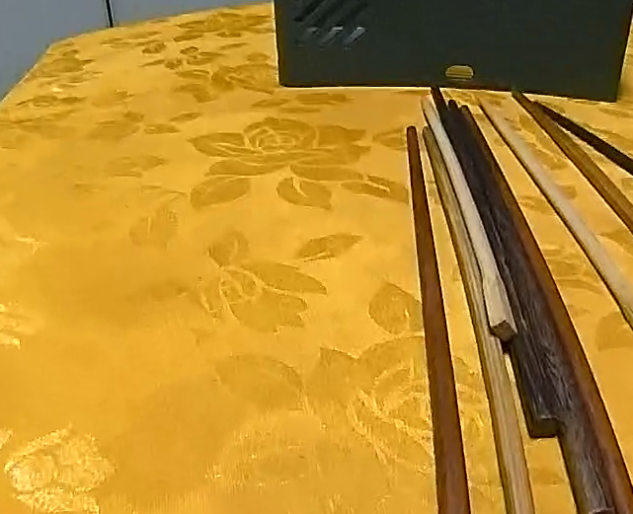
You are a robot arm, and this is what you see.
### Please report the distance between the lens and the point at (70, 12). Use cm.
89.9 cm

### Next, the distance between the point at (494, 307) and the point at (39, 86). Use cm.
38.6 cm

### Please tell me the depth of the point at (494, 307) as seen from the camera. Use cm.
16.7 cm

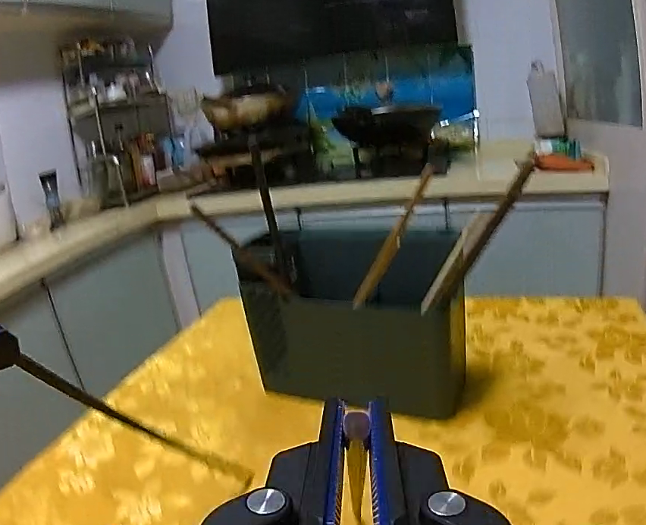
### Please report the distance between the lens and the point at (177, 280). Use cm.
135.4 cm

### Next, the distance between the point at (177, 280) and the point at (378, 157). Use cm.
70.9 cm

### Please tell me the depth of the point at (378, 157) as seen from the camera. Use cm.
139.3 cm

